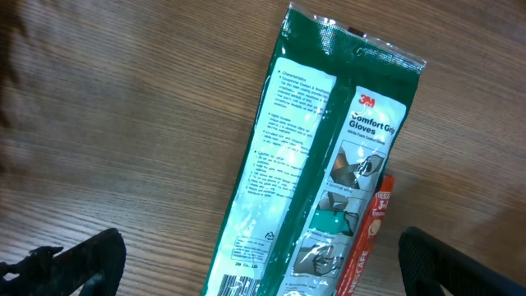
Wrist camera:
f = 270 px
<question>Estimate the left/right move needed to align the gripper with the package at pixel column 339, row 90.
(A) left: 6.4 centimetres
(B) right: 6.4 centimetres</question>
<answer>B</answer>
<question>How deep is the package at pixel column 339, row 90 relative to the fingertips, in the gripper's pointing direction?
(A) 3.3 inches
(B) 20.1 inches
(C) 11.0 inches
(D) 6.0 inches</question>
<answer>D</answer>
